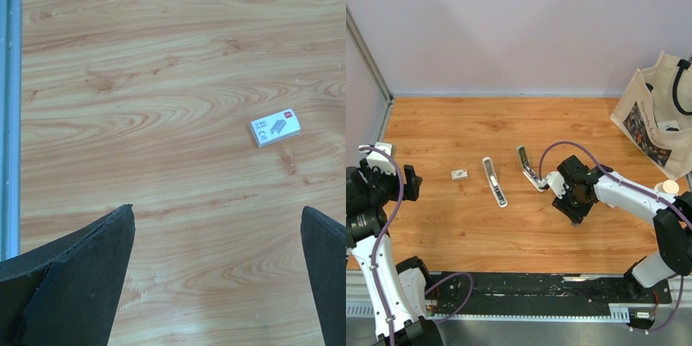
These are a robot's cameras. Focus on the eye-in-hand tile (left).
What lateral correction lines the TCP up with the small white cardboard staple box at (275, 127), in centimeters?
Right 6.8 cm.
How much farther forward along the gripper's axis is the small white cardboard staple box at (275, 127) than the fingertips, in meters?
0.202 m.
